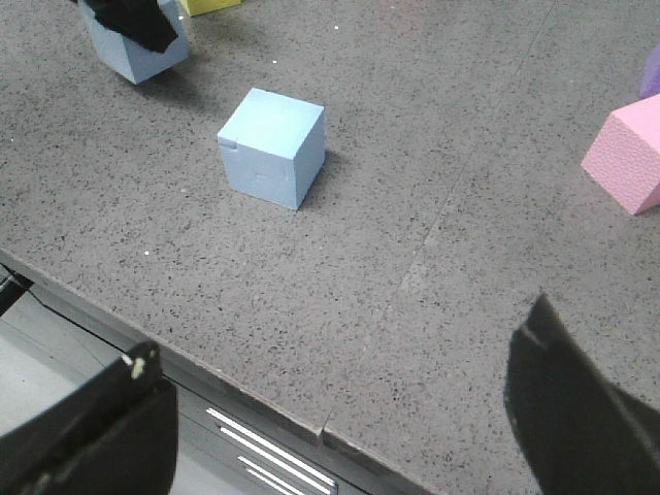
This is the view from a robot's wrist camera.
Query: I need to center on the block located at (271, 141). Shift left or right?
a) left b) right
Result: a
Query: How far must I push the gripper forward so the fingertips line up with the block located at (271, 141)?
a) 10.5 inches b) 16.6 inches
Result: a
